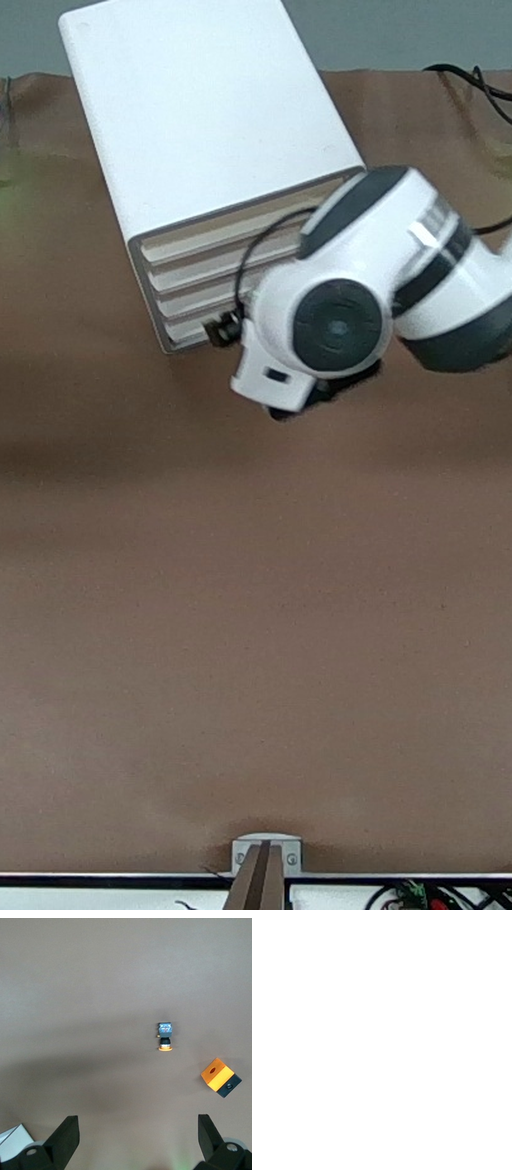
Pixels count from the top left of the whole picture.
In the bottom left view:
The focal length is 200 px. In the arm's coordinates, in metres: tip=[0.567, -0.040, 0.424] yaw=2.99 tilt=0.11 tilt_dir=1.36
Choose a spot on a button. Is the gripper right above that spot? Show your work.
Button: at (164, 1037)
Spot straight below the gripper: (147, 1031)
Error right in the picture ≈ 0.048 m
Error up in the picture ≈ -0.017 m
Picture right, in the arm's axes = (cos(yaw), sin(yaw)) = (cos(2.99), sin(2.99)) = (-0.989, 0.151)
Picture up, in the arm's axes = (-sin(yaw), cos(yaw)) = (-0.151, -0.989)
Move = error right × picture right + error up × picture up = 0.048 × (-0.989, 0.151) + (-0.017) × (-0.151, -0.989) = (-0.045, 0.024) m
Goal = tip + move = (0.567, -0.040) + (-0.045, 0.024) = (0.522, -0.016) m
Length of the move = √((-0.045)² + 0.024²) = 0.051 m
Lined up (within 0.02 m)? 0.051 ≥ 0.02, so no
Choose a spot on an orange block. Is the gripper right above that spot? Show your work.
Orange block: at (220, 1077)
Spot straight below the gripper: (147, 1031)
Error right in the picture ≈ 0.194 m
Error up in the picture ≈ -0.114 m
Picture right, in the arm's axes = (cos(yaw), sin(yaw)) = (cos(2.99), sin(2.99)) = (-0.989, 0.151)
Picture up, in the arm's axes = (-sin(yaw), cos(yaw)) = (-0.151, -0.989)
Move = error right × picture right + error up × picture up = 0.194 × (-0.989, 0.151) + (-0.114) × (-0.151, -0.989) = (-0.175, 0.142) m
Goal = tip + move = (0.567, -0.040) + (-0.175, 0.142) = (0.392, 0.102) m
Length of the move = √((-0.175)² + 0.142²) = 0.225 m
Lined up (within 0.02 m)? 0.225 ≥ 0.02, so no
